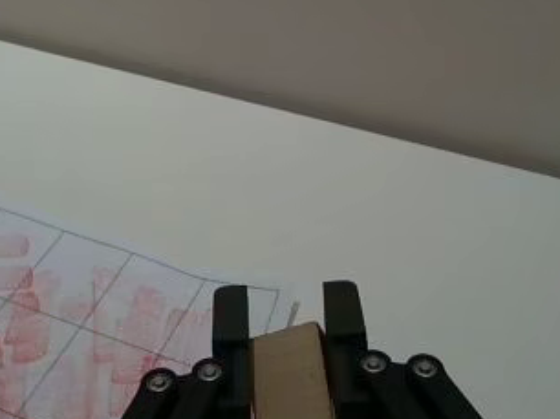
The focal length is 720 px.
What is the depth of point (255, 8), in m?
0.371
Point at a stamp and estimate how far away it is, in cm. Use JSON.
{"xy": [291, 390], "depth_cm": 14.6}
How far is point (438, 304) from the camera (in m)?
0.299
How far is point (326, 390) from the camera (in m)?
0.146
